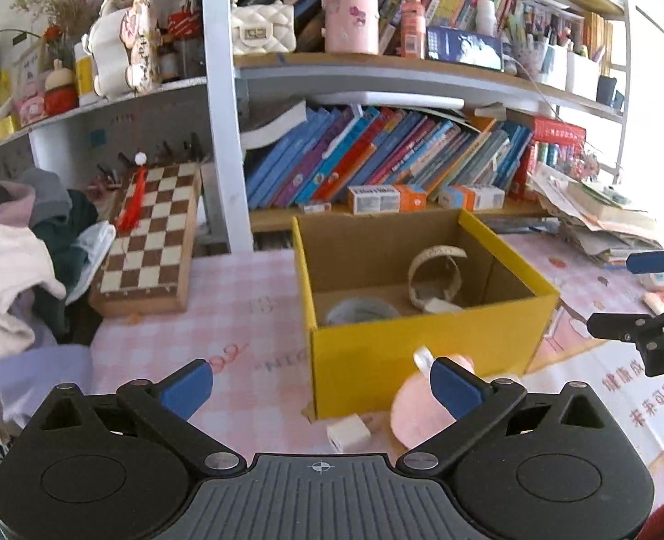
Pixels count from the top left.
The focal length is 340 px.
**Find which of point x=344, y=59 and point x=264, y=186 lies farther from the camera. Use a full sentence.**
As for point x=344, y=59 and point x=264, y=186, the farther away is point x=264, y=186.

**Point x=221, y=354 is how far from the camera? Use a full sentence.**
The z-distance from the camera to point x=221, y=354 is 37.3 centimetres.

**Looking at this photo, is point x=592, y=265 or point x=479, y=124 farther from where the picture was taken? Use a full sentence.**
Ranking point x=592, y=265 and point x=479, y=124 by depth, the farther comes out as point x=479, y=124.

**I want to know how far point x=532, y=166 is from the camera. Use a full sentence.**
The depth of point x=532, y=166 is 68.8 centimetres.

**Check whether the distance from the camera to point x=248, y=115 is below 140 centimetres. Answer yes or no.**
yes

**How far do you reckon point x=264, y=186 is from point x=248, y=115? Use a full sentence.**
distance from point x=264, y=186 to point x=248, y=115 is roughly 23.0 centimetres

